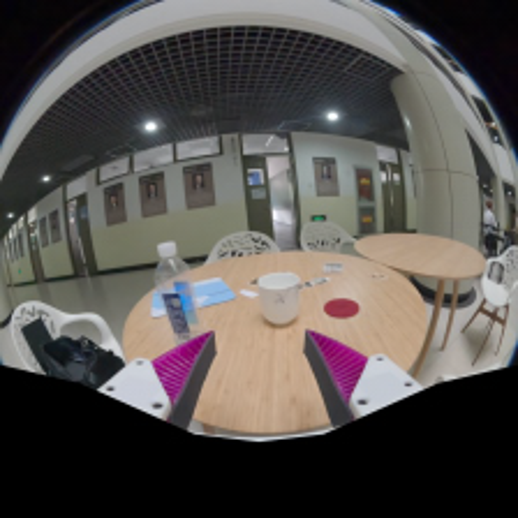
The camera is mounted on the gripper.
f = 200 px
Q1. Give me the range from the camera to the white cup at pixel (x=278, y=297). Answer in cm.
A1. 38.5 cm

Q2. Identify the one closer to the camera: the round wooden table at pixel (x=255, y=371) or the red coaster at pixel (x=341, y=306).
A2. The round wooden table

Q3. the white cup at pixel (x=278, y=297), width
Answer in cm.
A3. 7.4 cm

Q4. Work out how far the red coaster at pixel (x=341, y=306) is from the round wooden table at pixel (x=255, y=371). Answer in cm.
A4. 27.4 cm

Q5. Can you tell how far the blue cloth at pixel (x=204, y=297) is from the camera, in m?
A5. 0.593 m

